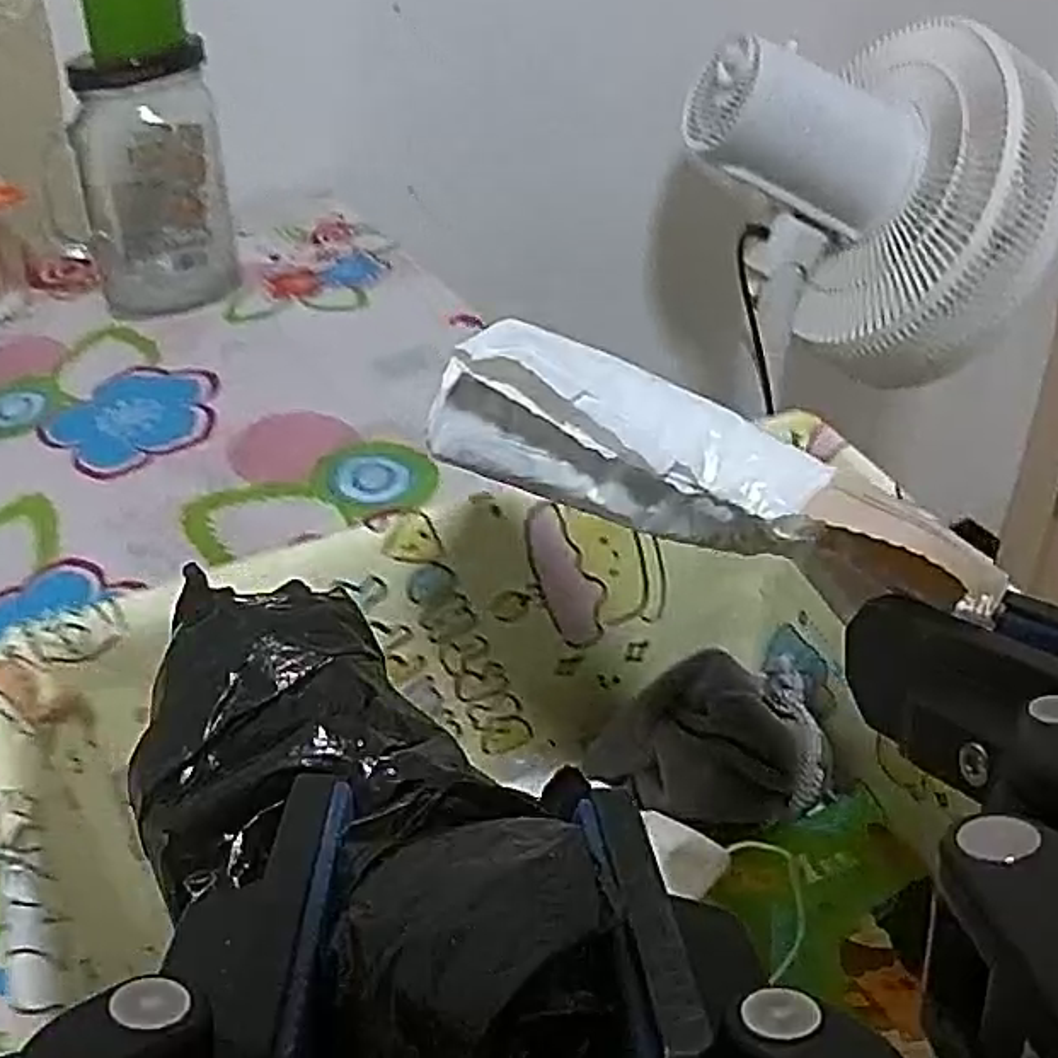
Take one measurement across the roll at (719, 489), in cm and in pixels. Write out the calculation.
Physical span ≈ 1.9 cm
Opposite edges: (700, 546), (744, 420)
Span in the image = √((744 − 700)² + (546 − 420)²) = 133 px
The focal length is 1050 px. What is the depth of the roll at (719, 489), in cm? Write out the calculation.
Distance from the camera = focal length × physical span / span in the image = 1050 × 1.9 / 133 = 15.0 cm
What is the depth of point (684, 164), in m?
0.804
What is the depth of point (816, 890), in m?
0.207
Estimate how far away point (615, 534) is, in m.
0.232
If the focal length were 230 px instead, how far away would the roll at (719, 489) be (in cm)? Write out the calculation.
Distance from the camera = focal length × physical span / span in the image = 230 × 1.9 / 133 = 3.3 cm
